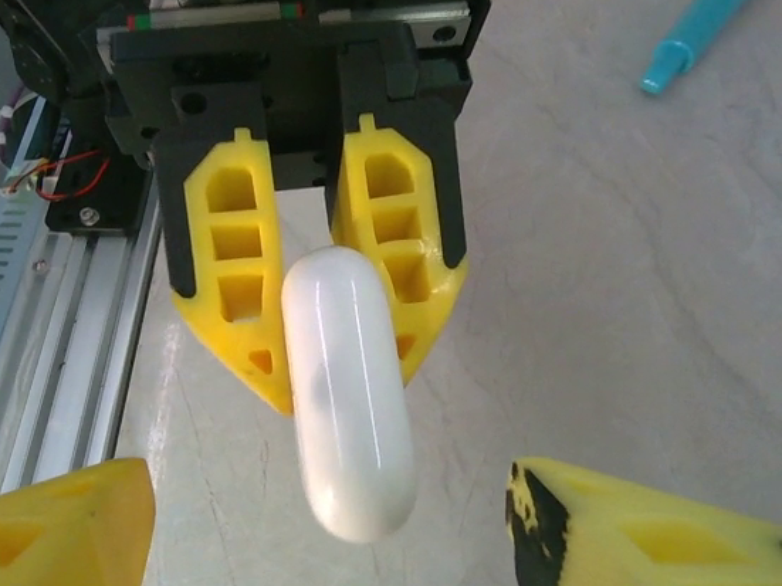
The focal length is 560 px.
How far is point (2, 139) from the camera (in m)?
0.454
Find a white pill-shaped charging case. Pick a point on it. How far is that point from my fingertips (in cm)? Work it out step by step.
Where the fingertips would meet: pixel (330, 488), depth ≈ 9.3 cm
White pill-shaped charging case: pixel (348, 390), depth ≈ 10.3 cm
Ahead = object depth − fingertip depth = 10.3 − 9.3 = 1.0 cm
Right of the fingertips ≈ 0.4 cm
Down from the fingertips ≈ -1.4 cm
Total distance = √(ahead² + right² + down²) = √(1.0² + 0.4² + (-1.4)²) = 1.8 cm
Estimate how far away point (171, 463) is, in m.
0.335
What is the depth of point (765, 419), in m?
0.333
